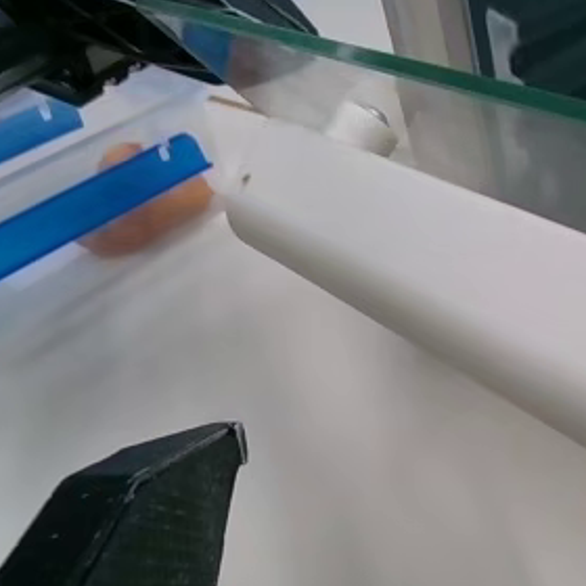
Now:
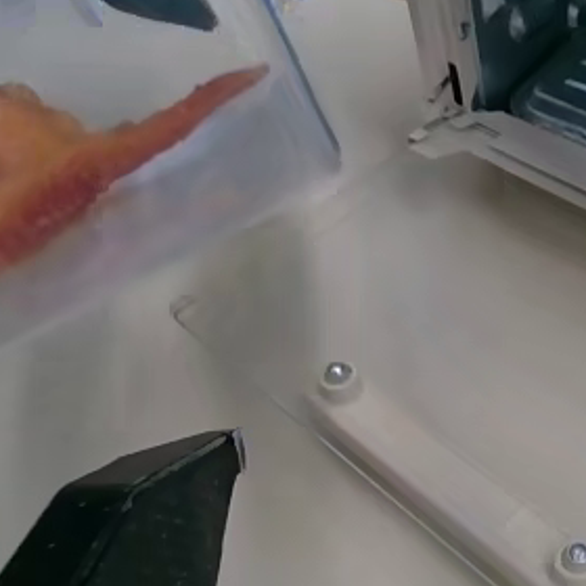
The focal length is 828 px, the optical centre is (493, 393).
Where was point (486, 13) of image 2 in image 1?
[510, 178]
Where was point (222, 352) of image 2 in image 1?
hidden
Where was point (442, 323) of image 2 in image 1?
[454, 541]
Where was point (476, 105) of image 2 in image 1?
hidden
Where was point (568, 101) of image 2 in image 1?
out of view
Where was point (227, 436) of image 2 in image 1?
on the gripper
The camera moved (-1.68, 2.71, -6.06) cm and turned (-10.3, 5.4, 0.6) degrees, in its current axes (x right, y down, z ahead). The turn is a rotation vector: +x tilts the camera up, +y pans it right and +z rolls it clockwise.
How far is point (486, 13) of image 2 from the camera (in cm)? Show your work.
In image 1: (510, 178)
Lens distortion: small
Corrected for the turn = (510, 178) rotated by (10.3, -5.4, -0.6) degrees = (427, 9)
Shift in x = 427 - 486 = -59 px
Pixels from centre = 427 - 493 = -66 px
Depth = (focal length * move right - pixels from centre * move ahead) / shift = (828 * (-1.68) - (-66) * (-6.06)) / (-59) = (-1391.04 - 399.96) / (-59) = -1791 / (-59) = 30.4 cm
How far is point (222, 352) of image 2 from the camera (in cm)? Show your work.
In image 1: hidden, so can't triangulate
Estimated depth ≈ 32.7 cm
